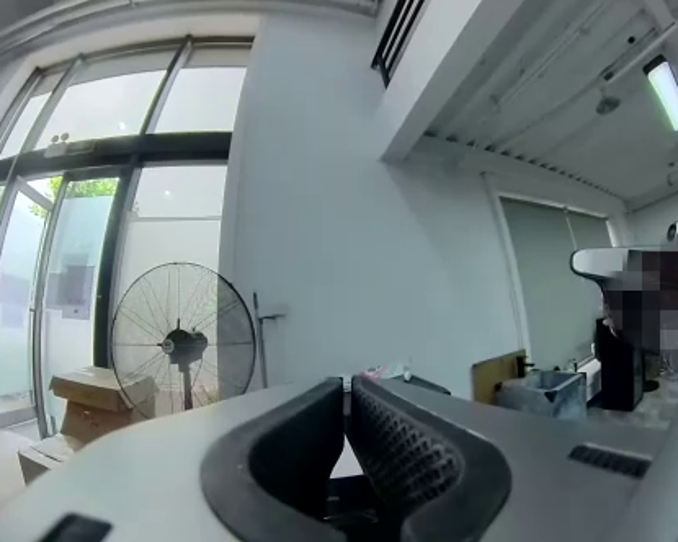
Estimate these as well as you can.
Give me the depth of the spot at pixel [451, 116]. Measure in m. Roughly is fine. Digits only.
1.8

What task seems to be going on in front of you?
No clear task; gripper is empty

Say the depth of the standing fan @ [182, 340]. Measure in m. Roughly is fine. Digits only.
1.1

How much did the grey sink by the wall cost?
I can't tell what the sink cost from a photo.

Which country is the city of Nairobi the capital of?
Nairobi is the capital of Kenya.

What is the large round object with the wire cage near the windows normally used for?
It is a fan, normally used to move air and cool a space.

